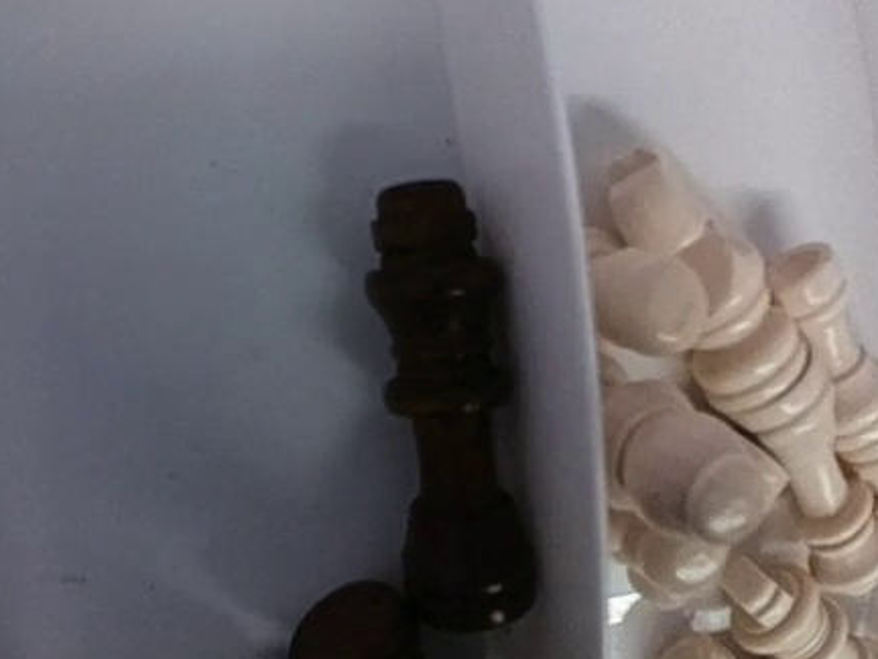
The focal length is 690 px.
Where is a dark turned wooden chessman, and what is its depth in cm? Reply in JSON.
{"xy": [468, 552], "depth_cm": 8.2}
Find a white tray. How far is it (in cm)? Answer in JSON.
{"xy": [66, 444], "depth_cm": 8.6}
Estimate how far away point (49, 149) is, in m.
0.080
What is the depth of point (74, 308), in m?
0.084
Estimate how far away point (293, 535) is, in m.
0.093
